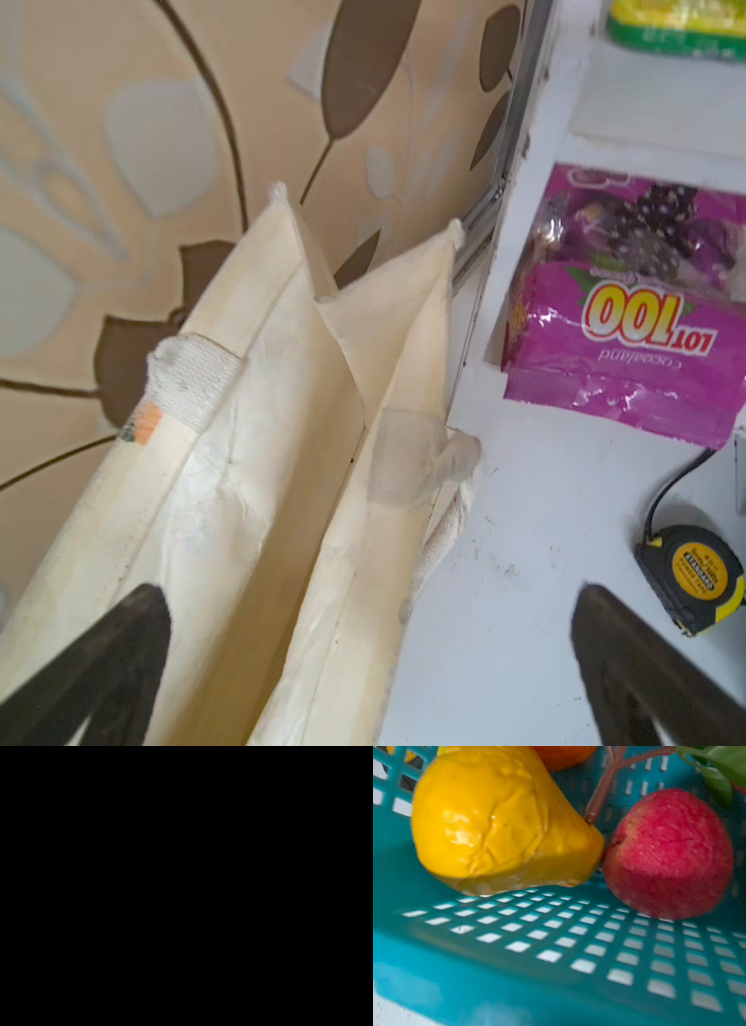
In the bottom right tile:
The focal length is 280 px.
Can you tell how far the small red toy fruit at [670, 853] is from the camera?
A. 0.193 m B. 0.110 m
B.
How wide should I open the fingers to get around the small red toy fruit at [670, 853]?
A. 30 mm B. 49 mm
B.
